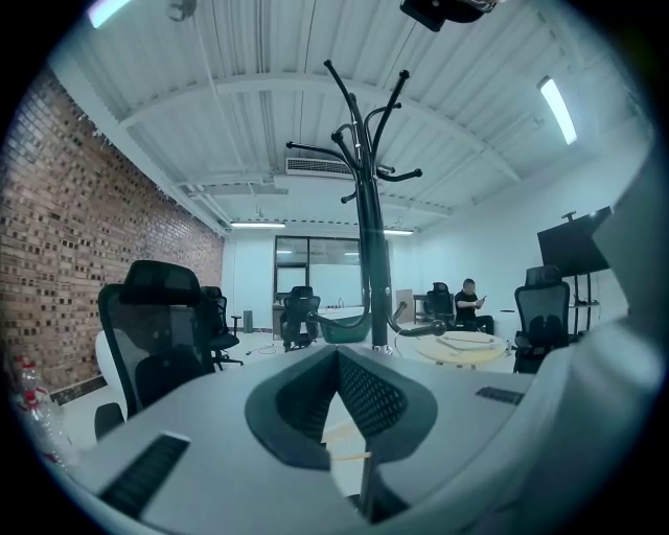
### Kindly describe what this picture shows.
It is a fisheye view of an office-like room with a brick wall, several black mesh chairs, a dark coat rack in the centre, and a person in dark clothing seated in the background.

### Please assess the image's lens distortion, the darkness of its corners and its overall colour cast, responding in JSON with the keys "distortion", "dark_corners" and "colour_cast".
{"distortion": "strong fisheye", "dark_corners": true, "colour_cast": "cool blue-green"}

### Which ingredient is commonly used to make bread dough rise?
Yeast

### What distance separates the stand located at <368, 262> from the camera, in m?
0.44 m

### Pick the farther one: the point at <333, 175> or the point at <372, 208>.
the point at <333, 175>

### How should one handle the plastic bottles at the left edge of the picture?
Grip each bottle gently around its body so that the thin plastic is not crushed.

